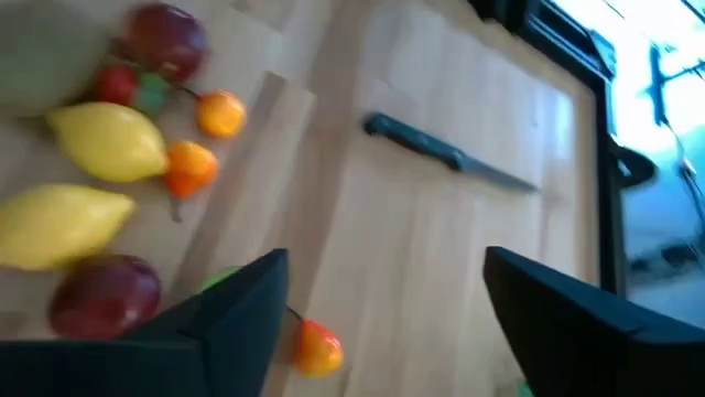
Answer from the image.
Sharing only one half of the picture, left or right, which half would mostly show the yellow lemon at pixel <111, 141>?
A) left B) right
A
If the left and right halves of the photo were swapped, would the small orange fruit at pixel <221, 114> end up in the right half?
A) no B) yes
B
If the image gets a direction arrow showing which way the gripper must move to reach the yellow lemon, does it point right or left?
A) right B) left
B
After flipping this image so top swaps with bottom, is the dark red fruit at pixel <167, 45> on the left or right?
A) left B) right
A
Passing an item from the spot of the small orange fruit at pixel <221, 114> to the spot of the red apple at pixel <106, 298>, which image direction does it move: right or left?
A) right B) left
B
